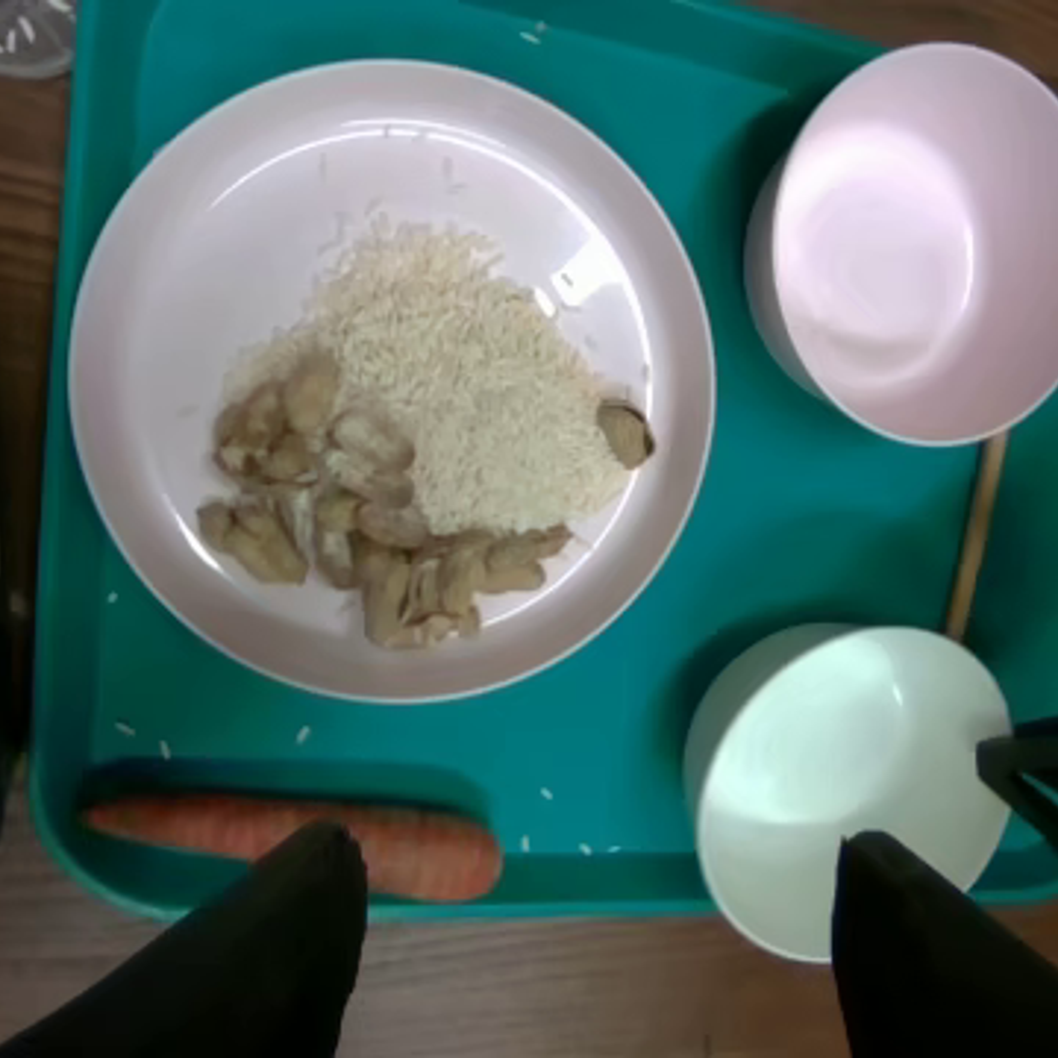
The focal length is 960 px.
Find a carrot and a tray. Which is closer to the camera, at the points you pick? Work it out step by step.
Carrot: pixel (433, 853), depth ≈ 30.3 cm
Tray: pixel (824, 527), depth ≈ 34.6 cm
Comparison: 30.3 < 34.6
Closer to the camera: carrot
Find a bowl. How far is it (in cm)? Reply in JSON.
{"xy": [930, 230], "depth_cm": 33.4}
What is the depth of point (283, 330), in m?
0.278
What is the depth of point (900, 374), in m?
0.338
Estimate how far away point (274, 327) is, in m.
0.278
